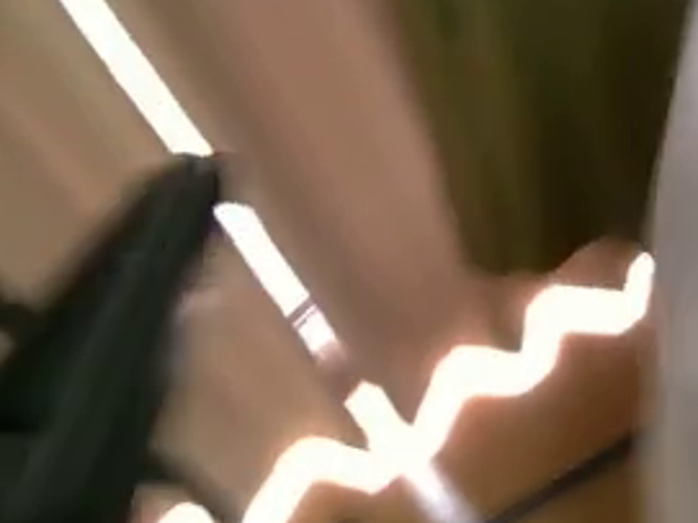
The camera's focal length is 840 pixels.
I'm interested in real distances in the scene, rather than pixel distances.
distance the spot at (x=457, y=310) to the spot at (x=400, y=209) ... 8.0 inches
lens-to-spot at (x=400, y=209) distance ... 36.1 inches
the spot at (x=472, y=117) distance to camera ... 26.2 inches
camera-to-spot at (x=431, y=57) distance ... 25.1 inches
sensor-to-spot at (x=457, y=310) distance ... 41.7 inches
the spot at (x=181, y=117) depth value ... 29.7 inches
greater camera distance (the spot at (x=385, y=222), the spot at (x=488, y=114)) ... the spot at (x=385, y=222)
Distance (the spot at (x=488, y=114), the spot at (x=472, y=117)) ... 0.7 inches
